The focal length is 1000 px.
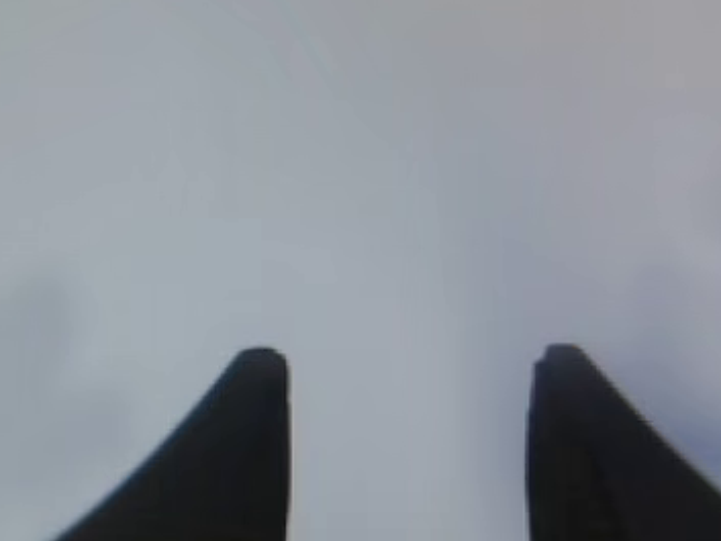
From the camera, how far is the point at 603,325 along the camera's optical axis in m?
0.382

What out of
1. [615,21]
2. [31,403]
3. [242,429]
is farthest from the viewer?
[615,21]

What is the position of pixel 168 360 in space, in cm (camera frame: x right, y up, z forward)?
(-6.7, -3.1, 36.1)

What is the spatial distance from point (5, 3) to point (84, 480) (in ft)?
0.598

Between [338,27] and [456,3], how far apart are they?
5.2 centimetres

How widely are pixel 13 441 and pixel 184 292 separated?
73mm

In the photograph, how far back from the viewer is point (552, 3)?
414 millimetres

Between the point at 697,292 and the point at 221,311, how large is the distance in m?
0.182

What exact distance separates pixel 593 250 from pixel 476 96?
76 millimetres

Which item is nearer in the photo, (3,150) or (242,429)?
(242,429)

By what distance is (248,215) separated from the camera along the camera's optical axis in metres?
0.377

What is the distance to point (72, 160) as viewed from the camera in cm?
37.3

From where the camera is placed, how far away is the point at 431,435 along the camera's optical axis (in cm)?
36.5

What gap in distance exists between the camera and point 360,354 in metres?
0.369

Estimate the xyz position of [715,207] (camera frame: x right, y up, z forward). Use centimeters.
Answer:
(14.2, 2.5, 39.9)

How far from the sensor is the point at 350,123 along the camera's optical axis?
391mm

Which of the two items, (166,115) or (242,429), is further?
(166,115)

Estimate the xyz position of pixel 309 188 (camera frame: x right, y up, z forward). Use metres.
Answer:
(-0.020, 0.031, 0.383)

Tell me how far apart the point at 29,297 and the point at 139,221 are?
1.78 inches

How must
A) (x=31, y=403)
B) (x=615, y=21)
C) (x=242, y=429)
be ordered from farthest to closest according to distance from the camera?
(x=615, y=21), (x=31, y=403), (x=242, y=429)

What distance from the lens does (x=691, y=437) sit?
0.375 meters

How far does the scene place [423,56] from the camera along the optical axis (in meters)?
0.401
